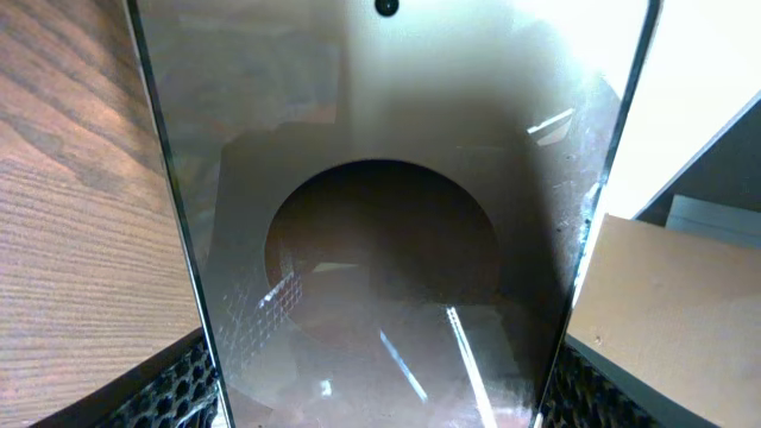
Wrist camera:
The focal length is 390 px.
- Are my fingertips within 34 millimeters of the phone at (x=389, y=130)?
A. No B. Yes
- A
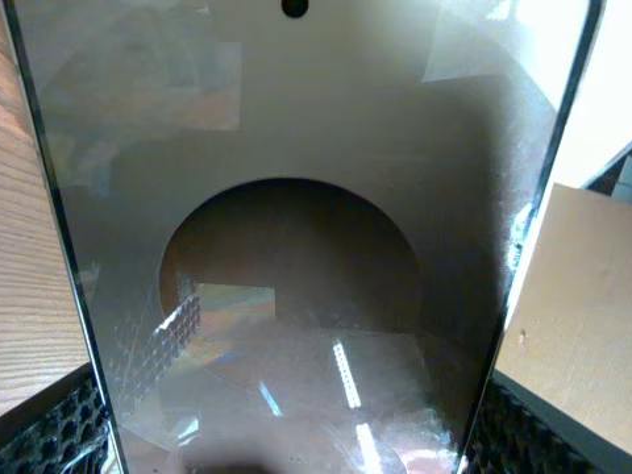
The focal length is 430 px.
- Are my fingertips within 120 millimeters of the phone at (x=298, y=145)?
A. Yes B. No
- A
